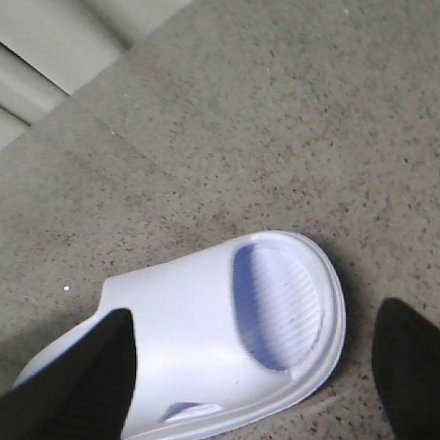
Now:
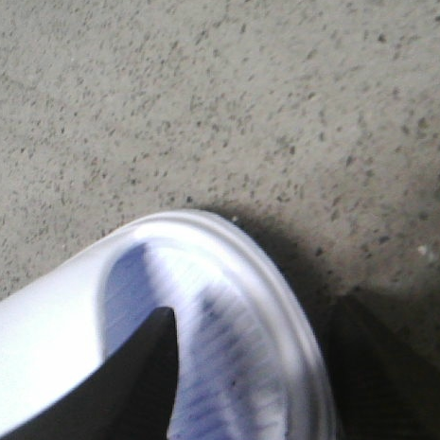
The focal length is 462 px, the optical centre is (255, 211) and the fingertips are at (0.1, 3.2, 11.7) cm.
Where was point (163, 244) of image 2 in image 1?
[266, 246]
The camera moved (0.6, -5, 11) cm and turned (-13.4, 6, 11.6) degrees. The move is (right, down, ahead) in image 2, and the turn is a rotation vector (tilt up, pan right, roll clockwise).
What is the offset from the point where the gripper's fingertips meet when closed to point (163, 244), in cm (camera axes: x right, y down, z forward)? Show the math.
In image 1: (266, 246)
Lens distortion: small
Corrected for the turn = (266, 246) rotated by (13.4, -6, -11.6) degrees = (213, 140)
Disparity in y = 140 - 244 = -104 px
Pixels from centre = 140 - 211 = -71 px
Depth = (focal length * move down - pixels from centre * move ahead) / disparity = (462 * (-5) - (-71) * 11) / (-104) = (-2310 - (-781)) / (-104) = -1529 / (-104) = 14.7 cm
Right of the camera = (x - centre x) * depth / focal length = (163 - 255) * 14.7 / 462 = -2.9 cm
Down from the camera = (y - centre y) * depth / focal length = (244 - 211) * 14.7 / 462 = 1.0 cm
From the fingertips = (right, down, depth) - fingertips = (-2.9, 1.0, 14.7) - (0.1, 3.2, 11.7) = (-3.0, -2.2, 3.0) cm
Would closing now pinch that exact spot? no
